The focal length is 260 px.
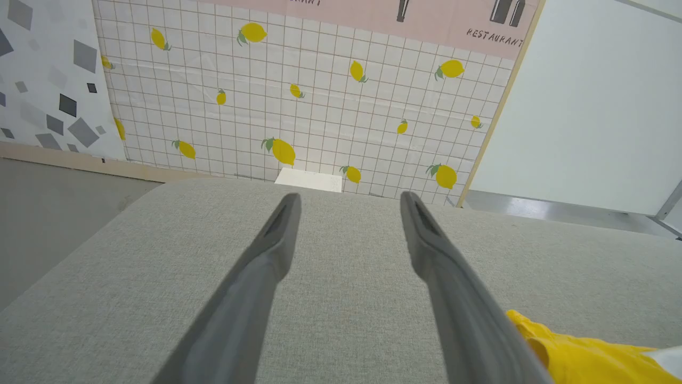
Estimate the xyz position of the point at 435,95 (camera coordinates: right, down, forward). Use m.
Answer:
(0.301, -0.274, 0.817)

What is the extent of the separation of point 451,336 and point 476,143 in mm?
953

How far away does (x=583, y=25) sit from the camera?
842mm

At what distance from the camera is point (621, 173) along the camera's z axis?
1107mm

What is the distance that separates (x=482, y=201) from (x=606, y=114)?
22.69 inches

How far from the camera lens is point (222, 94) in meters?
0.826

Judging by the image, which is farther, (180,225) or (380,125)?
(380,125)

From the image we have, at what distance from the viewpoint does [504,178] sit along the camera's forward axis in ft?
3.704

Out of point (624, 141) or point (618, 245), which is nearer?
point (618, 245)

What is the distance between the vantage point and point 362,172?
0.946 m

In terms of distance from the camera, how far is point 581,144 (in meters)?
1.046

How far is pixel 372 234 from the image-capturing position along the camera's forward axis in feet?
1.093

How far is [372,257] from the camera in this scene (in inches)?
11.61

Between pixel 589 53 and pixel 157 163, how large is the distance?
1.627 m

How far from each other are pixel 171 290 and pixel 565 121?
1.349 metres

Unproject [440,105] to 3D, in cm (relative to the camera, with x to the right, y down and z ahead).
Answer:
(32.2, -24.7, 82.9)

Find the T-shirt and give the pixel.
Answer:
[575,352]

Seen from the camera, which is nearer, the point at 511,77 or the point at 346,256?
the point at 346,256

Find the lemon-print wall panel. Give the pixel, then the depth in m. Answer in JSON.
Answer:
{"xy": [319, 106], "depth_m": 0.838}
